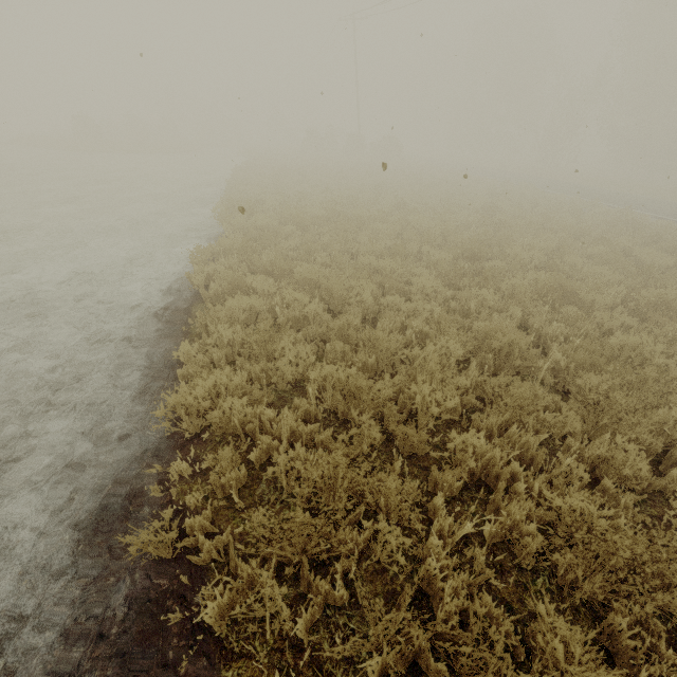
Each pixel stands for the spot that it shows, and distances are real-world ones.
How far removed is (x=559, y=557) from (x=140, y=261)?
31.9 feet

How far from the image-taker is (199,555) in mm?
2773

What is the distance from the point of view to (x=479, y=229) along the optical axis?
11352 millimetres

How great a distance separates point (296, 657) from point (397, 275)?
6.62 metres

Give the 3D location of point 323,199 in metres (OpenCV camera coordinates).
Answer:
(-0.67, -6.12, 14.89)

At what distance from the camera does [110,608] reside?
2.50m

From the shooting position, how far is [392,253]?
28.8 feet

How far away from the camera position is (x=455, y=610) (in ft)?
7.87

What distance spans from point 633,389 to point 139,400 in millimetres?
6372

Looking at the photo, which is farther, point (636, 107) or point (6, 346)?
point (636, 107)

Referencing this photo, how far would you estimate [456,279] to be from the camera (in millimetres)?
7328

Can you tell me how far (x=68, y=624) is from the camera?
2420 mm

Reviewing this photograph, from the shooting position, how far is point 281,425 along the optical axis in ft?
12.0

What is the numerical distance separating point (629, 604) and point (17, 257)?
40.1 ft

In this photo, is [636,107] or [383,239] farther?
[636,107]

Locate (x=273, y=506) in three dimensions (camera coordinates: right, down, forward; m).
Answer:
(-0.61, 1.57, 3.17)

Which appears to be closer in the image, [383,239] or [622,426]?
[622,426]

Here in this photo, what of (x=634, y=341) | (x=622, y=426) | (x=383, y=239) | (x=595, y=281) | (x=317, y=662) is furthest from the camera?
(x=383, y=239)

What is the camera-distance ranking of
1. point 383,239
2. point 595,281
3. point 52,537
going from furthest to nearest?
point 383,239 > point 595,281 > point 52,537
